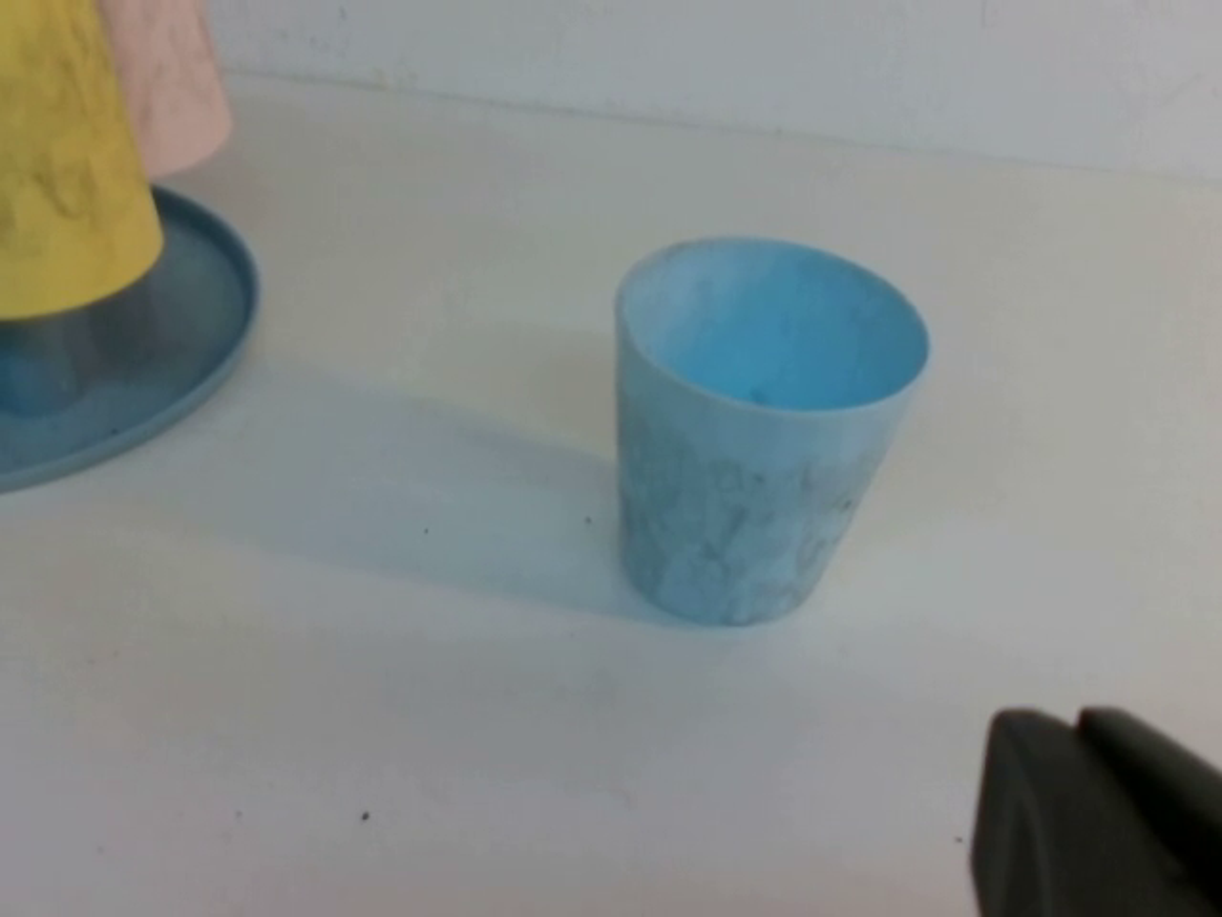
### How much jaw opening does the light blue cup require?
Maybe 0.068 meters.

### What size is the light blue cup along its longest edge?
It measures roughly 0.104 meters.

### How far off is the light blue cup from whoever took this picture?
It's about 0.260 meters away.

